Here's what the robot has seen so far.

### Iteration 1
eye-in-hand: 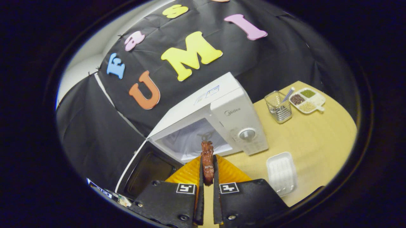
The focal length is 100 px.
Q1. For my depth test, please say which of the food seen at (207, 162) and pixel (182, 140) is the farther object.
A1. pixel (182, 140)

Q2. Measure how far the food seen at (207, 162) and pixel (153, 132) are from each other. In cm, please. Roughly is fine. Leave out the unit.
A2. 35

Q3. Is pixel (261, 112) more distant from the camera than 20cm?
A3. yes

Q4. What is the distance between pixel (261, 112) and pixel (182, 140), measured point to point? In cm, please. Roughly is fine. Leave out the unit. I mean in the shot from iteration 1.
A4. 46


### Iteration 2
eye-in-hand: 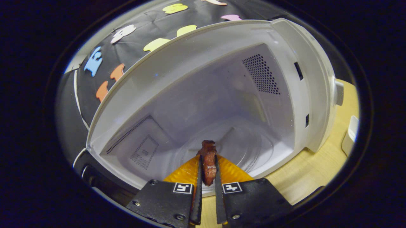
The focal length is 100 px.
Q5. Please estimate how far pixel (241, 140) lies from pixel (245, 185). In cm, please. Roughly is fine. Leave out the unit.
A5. 18

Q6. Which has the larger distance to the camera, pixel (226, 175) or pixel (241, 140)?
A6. pixel (241, 140)

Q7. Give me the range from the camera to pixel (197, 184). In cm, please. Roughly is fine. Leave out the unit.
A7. 7


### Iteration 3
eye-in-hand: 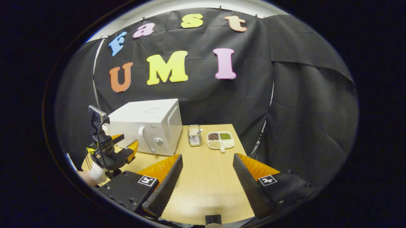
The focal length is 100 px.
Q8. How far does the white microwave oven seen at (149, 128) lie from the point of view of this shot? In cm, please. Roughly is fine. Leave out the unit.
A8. 39

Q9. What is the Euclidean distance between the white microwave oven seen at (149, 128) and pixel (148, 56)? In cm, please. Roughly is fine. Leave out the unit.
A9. 74

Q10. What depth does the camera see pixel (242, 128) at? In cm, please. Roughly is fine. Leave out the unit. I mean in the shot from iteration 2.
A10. 25

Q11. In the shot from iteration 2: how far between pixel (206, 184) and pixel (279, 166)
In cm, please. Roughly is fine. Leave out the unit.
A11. 15

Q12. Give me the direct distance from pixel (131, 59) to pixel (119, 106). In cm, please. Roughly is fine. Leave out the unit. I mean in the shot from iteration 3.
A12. 55

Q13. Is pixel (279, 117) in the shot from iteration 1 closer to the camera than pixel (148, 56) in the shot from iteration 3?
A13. yes

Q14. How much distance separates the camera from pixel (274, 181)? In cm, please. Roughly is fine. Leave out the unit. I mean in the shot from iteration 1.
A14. 18

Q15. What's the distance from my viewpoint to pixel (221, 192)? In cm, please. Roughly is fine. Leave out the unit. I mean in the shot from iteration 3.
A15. 30

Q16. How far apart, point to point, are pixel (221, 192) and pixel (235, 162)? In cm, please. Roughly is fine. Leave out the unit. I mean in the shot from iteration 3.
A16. 33

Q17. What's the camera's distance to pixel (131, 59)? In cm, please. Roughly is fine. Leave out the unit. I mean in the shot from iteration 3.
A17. 58

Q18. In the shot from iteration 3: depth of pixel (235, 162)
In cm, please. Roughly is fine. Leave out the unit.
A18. 13

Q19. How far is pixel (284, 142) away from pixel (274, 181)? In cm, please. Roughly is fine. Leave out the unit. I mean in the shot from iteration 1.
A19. 16

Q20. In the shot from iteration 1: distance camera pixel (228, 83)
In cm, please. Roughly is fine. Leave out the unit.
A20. 27

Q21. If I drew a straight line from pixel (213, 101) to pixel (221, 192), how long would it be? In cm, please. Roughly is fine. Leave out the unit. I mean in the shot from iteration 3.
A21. 72

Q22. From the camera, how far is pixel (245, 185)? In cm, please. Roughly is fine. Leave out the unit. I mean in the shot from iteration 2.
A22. 5

